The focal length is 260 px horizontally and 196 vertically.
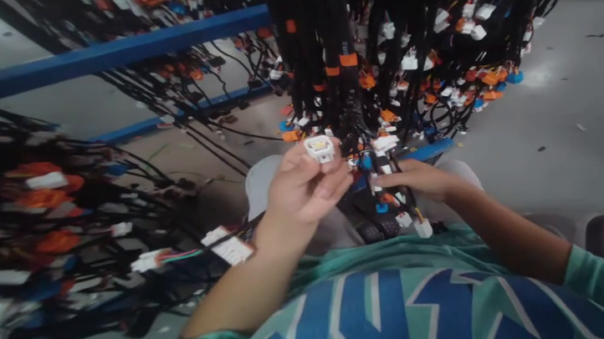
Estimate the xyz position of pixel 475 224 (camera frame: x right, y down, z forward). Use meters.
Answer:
(0.204, 0.086, 0.293)

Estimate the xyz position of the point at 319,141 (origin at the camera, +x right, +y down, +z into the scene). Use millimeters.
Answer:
(14, -28, 200)

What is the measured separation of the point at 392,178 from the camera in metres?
0.322

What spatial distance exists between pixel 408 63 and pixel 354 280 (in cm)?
38.5

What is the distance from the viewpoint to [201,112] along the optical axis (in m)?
1.124

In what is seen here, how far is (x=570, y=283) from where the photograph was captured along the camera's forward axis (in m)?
0.223

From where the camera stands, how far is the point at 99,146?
703 millimetres

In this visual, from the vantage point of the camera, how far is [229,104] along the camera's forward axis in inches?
41.63

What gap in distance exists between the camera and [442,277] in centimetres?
19.9

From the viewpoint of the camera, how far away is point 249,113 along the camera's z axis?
1.229 m

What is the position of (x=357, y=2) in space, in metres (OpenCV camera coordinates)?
(0.073, -0.309, 0.318)

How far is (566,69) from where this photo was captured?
102.5cm

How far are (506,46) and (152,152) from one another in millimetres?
1296

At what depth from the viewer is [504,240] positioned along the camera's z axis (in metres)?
0.267
